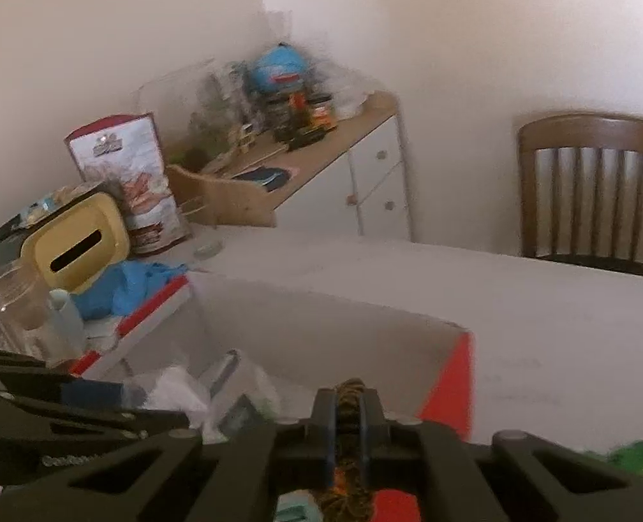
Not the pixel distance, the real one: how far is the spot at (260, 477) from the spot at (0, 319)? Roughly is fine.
The distance is about 405 mm.
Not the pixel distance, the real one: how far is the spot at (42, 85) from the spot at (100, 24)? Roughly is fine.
The distance is about 176 mm.
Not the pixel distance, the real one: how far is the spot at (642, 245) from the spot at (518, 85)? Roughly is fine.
The distance is about 485 mm.
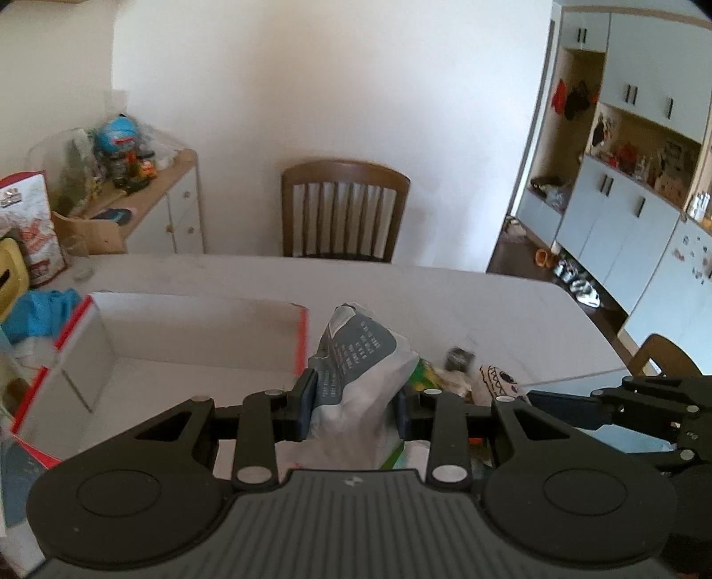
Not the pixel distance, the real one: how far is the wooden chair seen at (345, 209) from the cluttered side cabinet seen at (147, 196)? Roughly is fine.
The distance is about 684 mm.
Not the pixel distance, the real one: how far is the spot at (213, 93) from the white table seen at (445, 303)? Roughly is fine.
The distance is about 988 mm.
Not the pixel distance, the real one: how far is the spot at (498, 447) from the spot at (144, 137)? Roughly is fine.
The distance is about 1215 mm.
